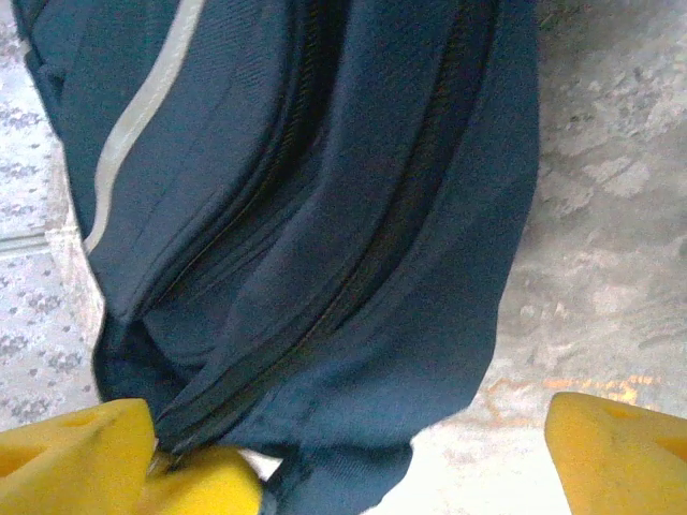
[INFO] depth at the point at x=382, y=488: 4.8 inches.
[INFO] the point at x=295, y=427 rearward offset from the point at x=392, y=69: 1.0 inches.
[INFO] depth at the point at x=47, y=441: 2.8 inches.
[INFO] the point at x=599, y=354 z distance from camera: 5.4 inches.
[INFO] distance between the point at x=382, y=488 and the point at x=47, y=441: 3.4 inches.
[INFO] farther from lens, the point at x=583, y=305 or the point at x=557, y=413: The point at x=583, y=305.
